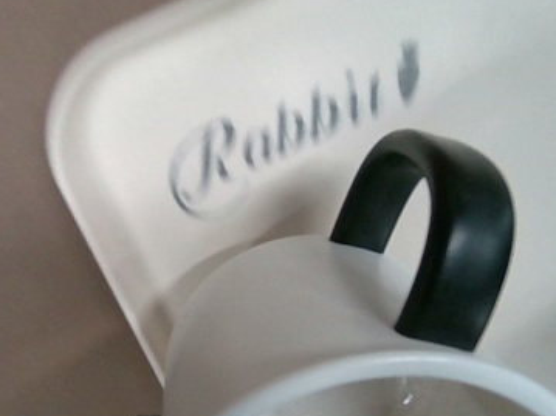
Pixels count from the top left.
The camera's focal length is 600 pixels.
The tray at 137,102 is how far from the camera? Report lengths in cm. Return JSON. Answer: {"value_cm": 18.1}
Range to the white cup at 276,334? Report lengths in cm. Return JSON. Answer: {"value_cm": 12.2}
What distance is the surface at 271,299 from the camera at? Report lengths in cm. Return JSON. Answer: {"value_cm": 14.3}
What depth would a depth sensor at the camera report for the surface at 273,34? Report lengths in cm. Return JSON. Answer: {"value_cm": 18.3}
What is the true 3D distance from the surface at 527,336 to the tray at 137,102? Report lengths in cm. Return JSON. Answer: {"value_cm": 15.6}
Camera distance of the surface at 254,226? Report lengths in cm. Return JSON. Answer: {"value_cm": 19.6}
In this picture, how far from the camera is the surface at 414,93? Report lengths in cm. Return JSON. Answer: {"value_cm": 19.4}
